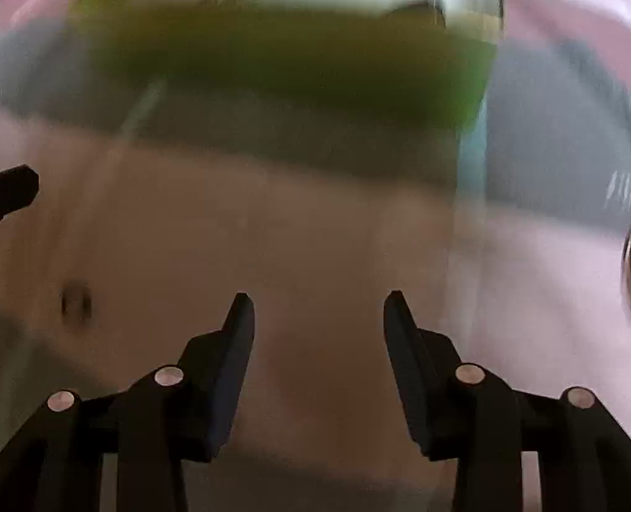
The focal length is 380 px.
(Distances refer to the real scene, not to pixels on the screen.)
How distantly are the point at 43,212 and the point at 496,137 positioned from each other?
0.276m

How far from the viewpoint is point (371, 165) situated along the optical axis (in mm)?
190

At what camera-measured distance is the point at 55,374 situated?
159mm

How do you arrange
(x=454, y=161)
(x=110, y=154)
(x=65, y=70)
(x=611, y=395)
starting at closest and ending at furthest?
(x=611, y=395) < (x=454, y=161) < (x=110, y=154) < (x=65, y=70)

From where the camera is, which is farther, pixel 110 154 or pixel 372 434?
pixel 110 154

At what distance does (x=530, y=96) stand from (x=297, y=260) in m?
0.177

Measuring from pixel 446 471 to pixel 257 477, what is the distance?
76 mm

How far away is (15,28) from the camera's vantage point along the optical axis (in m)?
0.323

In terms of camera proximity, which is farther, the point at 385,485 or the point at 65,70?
the point at 65,70

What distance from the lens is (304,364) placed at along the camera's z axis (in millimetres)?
156

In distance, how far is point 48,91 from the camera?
246 millimetres

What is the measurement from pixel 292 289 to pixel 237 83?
0.432 ft

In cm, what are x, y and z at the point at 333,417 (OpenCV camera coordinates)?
(0.7, 6.6, 14.6)

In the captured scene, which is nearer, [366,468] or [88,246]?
[366,468]

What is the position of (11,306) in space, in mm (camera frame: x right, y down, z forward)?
(-180, 37, 175)

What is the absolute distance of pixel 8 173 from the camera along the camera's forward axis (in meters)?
0.116

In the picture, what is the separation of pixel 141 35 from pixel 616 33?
0.392 metres

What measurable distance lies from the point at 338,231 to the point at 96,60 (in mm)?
224

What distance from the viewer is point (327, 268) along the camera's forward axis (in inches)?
6.75

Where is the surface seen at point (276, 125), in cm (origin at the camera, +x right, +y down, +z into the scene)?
(-2.2, -7.3, 20.6)

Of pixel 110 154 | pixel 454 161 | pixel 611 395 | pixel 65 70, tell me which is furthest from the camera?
pixel 65 70

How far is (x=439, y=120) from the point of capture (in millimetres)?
189

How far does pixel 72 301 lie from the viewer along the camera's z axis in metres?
0.174
